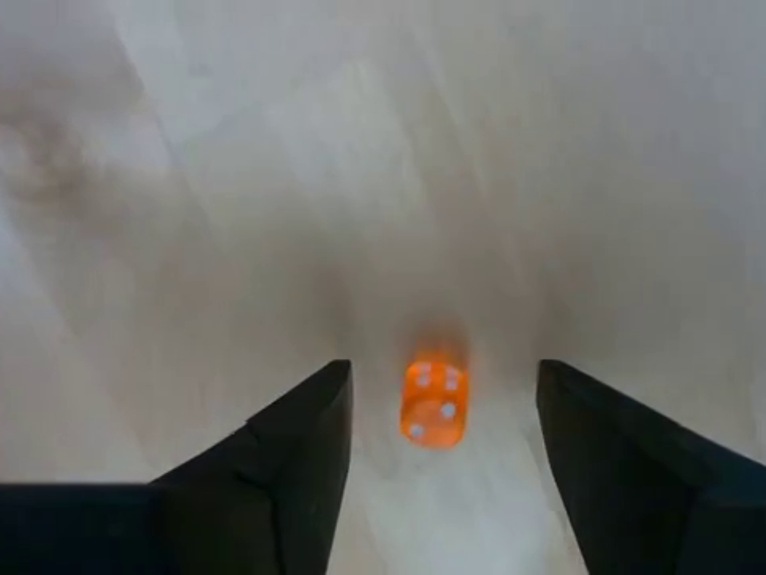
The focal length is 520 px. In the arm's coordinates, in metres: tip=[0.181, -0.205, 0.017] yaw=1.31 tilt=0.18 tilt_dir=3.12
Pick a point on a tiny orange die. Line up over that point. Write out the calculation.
Tiny orange die: at (433, 400)
Spot straight below the gripper: (440, 383)
Gap right in the picture ≈ -0.002 m
Gap up in the picture ≈ -0.001 m
Picture right, in the arm's axes = (cos(yaw), sin(yaw)) = (cos(1.31), sin(1.31)) = (0.258, 0.966)
Picture up, in the arm's axes = (-sin(yaw), cos(yaw)) = (-0.966, 0.258)
Move = gap right × picture right + gap up × picture up = -0.002 × (0.258, 0.966) + (-0.001) × (-0.966, 0.258) = (0.000, -0.002) m
Target = tip + move = (0.181, -0.205) + (0.000, -0.002) = (0.181, -0.207) m
Length of the move = √(0.000² + (-0.002)²) = 0.002 m
Lined up before moving (within 0.02 m)? 0.002 < 0.02, so yes
